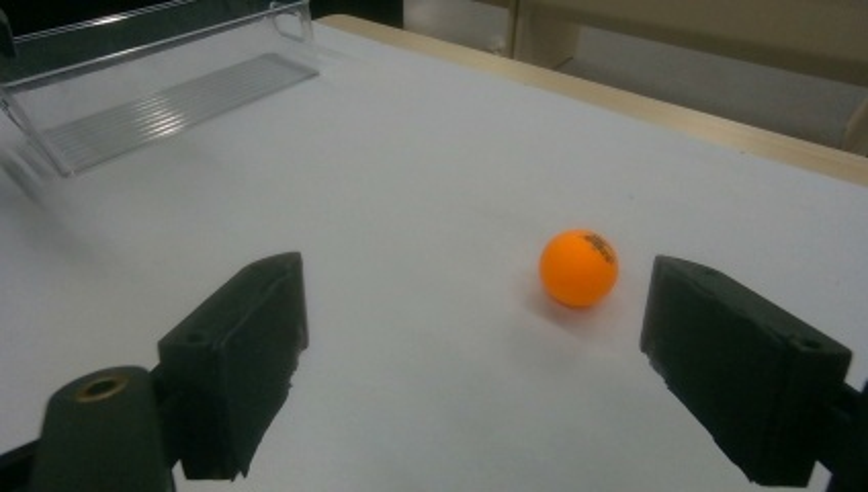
**Question:** Between the tray at (175, 93) and the ball at (580, 269), which is at greater depth? Reply in plain English.
**Answer:** Looks like the tray.

**Question:** The ball at (580, 269) — how wide is it in reality? Reply in plain English.
**Answer:** Around 38 mm across.

**Question:** distance from the tray at (175, 93) to the ball at (580, 269)? Reply in plain English.
**Answer:** Best guess: 360 mm.

